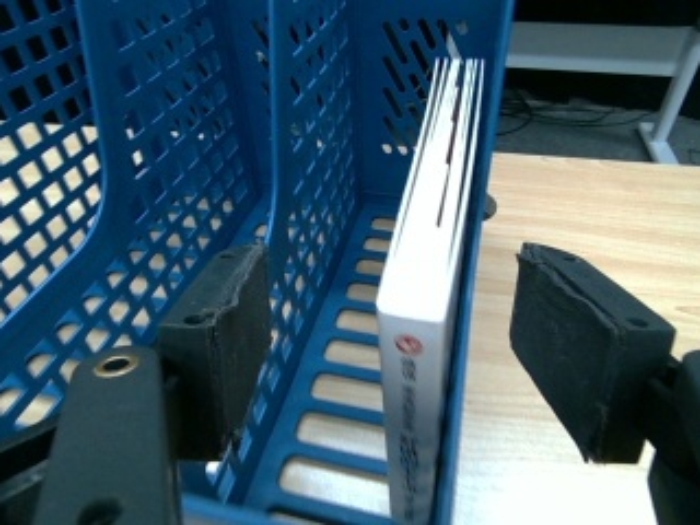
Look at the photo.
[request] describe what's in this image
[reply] A gripper's two black-padded fingers are positioned on either side of a white book standing in a blue plastic rack on a light wooden table.
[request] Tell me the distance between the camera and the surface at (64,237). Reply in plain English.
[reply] Somewhere near 0.297 metres.
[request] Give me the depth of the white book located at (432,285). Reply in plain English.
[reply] 0.114 metres.
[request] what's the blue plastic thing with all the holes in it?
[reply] It's a file or magazine rack with upright dividers.
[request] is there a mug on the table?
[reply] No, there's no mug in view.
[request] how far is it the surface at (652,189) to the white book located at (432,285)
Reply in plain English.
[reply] Just about 0.340 metres.
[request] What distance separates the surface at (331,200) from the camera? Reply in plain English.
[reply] 0.275 metres from the camera.
